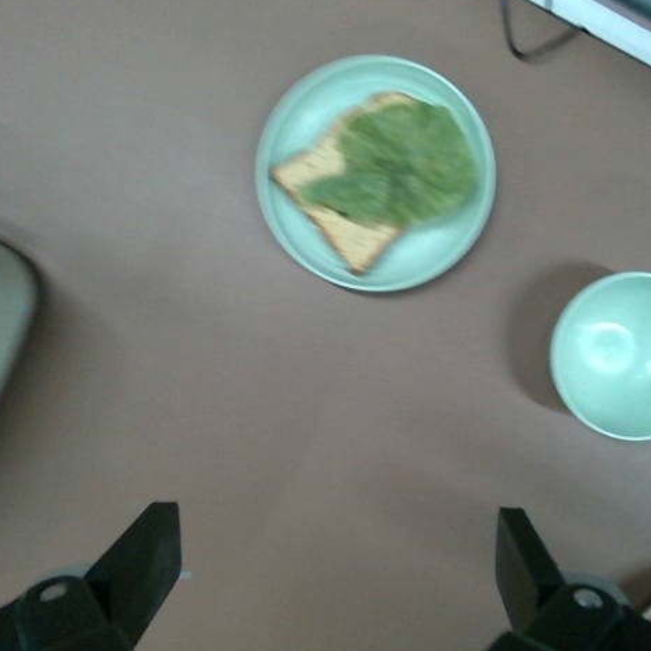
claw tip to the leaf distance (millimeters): 338
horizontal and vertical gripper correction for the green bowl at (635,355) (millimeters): right 238 and up 16
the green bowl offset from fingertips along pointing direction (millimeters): 305
